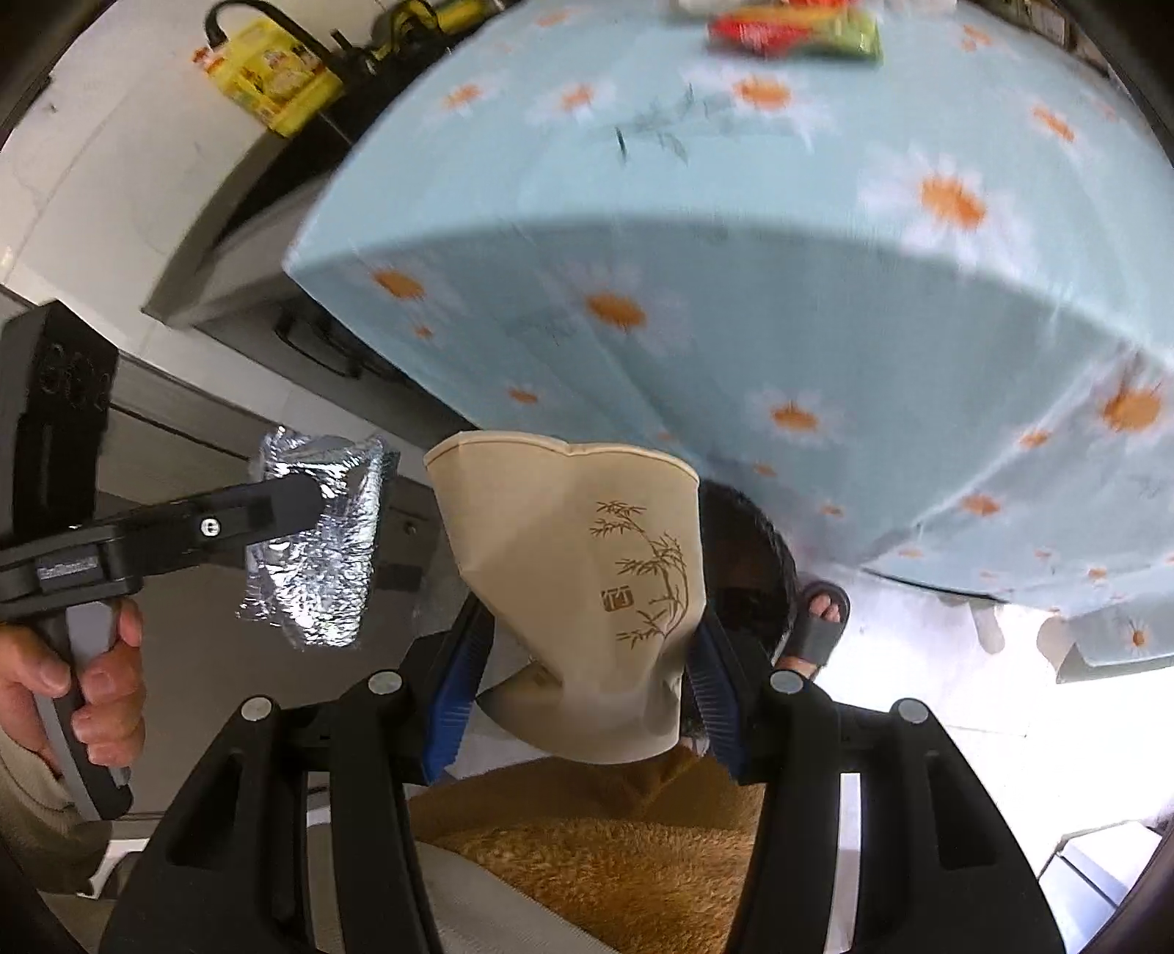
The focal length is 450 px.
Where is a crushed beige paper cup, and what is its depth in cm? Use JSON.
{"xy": [577, 541], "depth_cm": 10.3}
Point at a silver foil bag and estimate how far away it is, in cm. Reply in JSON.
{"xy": [307, 584], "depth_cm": 13.3}
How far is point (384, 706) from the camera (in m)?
0.069
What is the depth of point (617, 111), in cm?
12.1
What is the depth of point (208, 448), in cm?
54.3
